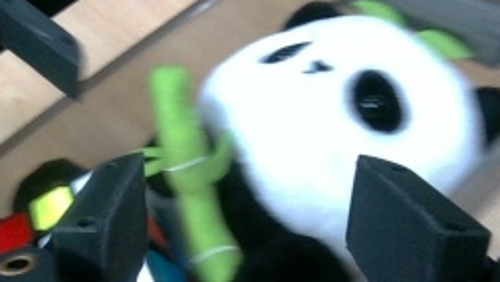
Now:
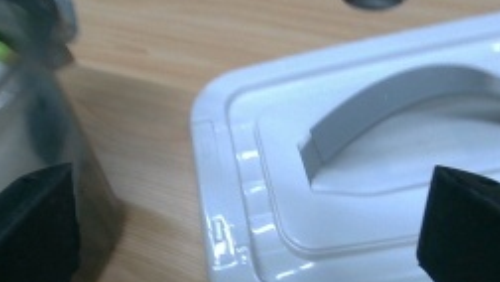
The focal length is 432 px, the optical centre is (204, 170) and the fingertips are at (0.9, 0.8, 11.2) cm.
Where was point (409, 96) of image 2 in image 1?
out of view
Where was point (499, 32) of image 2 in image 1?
out of view
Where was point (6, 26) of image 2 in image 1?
[480, 34]
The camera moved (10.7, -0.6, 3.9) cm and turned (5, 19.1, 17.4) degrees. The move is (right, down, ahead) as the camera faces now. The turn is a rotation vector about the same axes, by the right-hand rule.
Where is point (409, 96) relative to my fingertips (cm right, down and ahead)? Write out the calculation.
Match in image 1: out of view, so can't triangulate
Depth ≈ 19.6 cm
Right of the camera = (x - centre x) · depth / focal length = (409 - 204) · 19.6 / 432 = 9.3 cm
Down from the camera = (y - centre y) · depth / focal length = (96 - 170) · 19.6 / 432 = -3.4 cm
From the fingertips = (right, down, depth) - fingertips = (9.3, -3.4, 19.6) - (0.9, 0.8, 11.2) = (8.4, -4.2, 8.4) cm
Between the fingers? no
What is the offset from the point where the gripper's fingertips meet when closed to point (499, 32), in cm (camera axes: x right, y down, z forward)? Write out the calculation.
Match in image 1: out of view, so can't triangulate
Depth ≈ 25.7 cm
Right of the camera ≈ 17.7 cm
Down from the camera ≈ -8.3 cm
From the fingertips = (right, down, depth) - fingertips = (17.7, -8.3, 25.7) - (0.9, 0.8, 11.2) = (16.8, -9.1, 14.5) cm
Between the fingers? no
